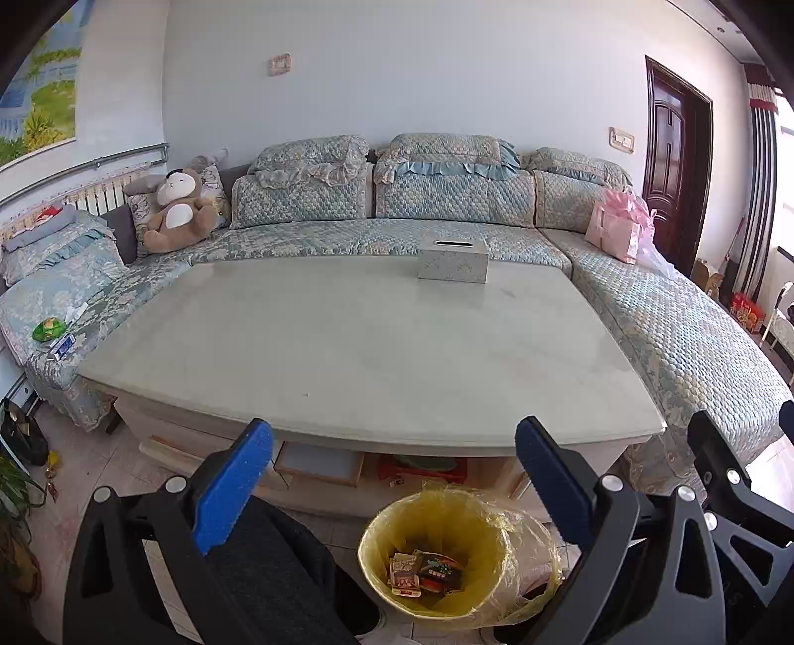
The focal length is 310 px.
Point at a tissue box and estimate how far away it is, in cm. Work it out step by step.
Position in the image: (453, 266)
Edges: (417, 255), (488, 261)
Apparent size = √((488 − 417)² + (261 − 255)²) = 71 px
Physical size ≈ 18.9 cm
Depth = focal length × physical size ÷ apparent size = 310 × 18.9 ÷ 71 = 82.5 cm
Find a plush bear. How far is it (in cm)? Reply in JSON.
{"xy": [176, 211], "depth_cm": 141.4}
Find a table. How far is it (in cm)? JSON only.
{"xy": [377, 348], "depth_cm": 57.3}
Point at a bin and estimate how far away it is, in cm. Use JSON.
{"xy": [437, 556], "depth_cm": 53.0}
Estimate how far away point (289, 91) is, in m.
1.557
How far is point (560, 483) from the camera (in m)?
0.080
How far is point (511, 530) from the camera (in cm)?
43.0
